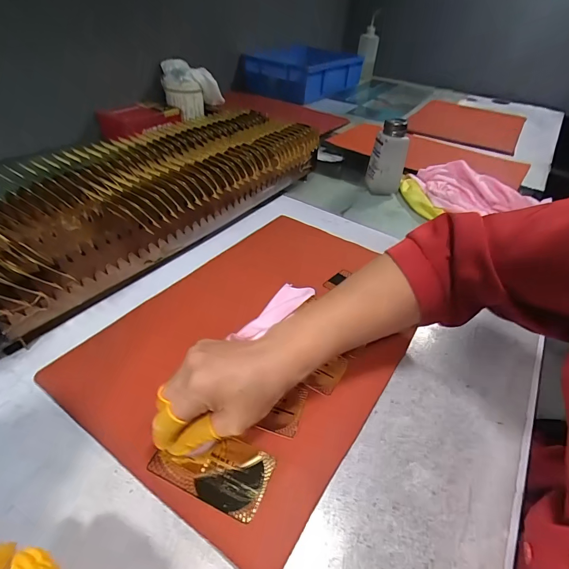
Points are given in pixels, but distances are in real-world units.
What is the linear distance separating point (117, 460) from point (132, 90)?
95.3 cm

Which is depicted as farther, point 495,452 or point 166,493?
point 495,452

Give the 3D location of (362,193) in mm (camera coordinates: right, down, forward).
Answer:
(153, -178, 687)

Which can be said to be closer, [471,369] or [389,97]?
[471,369]

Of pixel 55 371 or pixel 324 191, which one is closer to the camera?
pixel 55 371

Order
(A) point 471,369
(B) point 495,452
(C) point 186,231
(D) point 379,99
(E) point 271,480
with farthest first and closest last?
(D) point 379,99, (C) point 186,231, (A) point 471,369, (B) point 495,452, (E) point 271,480

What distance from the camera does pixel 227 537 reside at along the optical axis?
0.233m

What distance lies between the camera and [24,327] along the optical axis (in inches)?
13.11

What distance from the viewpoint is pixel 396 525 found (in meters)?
0.250

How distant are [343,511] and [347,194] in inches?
21.25

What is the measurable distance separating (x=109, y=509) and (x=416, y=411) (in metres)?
0.257

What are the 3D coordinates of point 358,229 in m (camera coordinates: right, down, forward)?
(0.122, -0.092, 0.583)

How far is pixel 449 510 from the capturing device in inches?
10.22

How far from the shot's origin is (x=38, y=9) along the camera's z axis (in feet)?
2.701

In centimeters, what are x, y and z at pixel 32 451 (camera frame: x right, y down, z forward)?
(-19.3, 12.8, 26.8)

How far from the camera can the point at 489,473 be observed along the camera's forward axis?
28.1 cm

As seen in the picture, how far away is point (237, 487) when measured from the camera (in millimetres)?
254

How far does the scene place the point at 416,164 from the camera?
0.884m

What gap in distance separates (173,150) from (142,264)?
188 mm

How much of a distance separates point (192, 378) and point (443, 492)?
0.687ft

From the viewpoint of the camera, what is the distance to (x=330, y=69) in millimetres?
1057

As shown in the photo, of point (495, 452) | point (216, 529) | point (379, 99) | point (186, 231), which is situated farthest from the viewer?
point (379, 99)

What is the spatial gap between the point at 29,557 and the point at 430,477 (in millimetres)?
265
